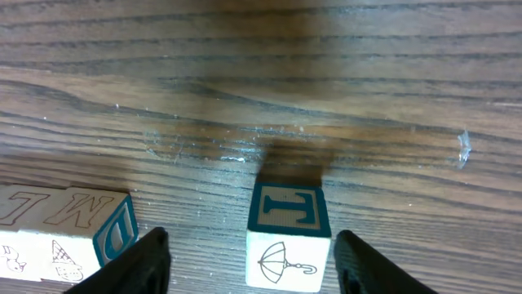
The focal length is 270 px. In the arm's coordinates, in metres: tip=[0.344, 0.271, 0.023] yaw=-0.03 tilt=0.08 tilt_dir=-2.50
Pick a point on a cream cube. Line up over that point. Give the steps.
Cream cube: at (289, 233)
Where the gripper would land: (257, 243)
Error right in the picture ≈ 0.011 m
Error up in the picture ≈ 0.005 m
Picture right, in the arm's axes = (cos(yaw), sin(yaw)) = (cos(-0.03), sin(-0.03)) = (1.000, -0.030)
Picture up, in the arm's axes = (-sin(yaw), cos(yaw)) = (0.030, 1.000)
Move = error right × picture right + error up × picture up = 0.011 × (1.000, -0.030) + 0.005 × (0.030, 1.000) = (0.011, 0.005) m
Target = tip + move = (0.344, 0.271) + (0.011, 0.005) = (0.355, 0.276) m
Distance to move = √(0.011² + 0.005²) = 0.012 m
Lined up already (within 0.02 m)? 0.012 < 0.02, so yes
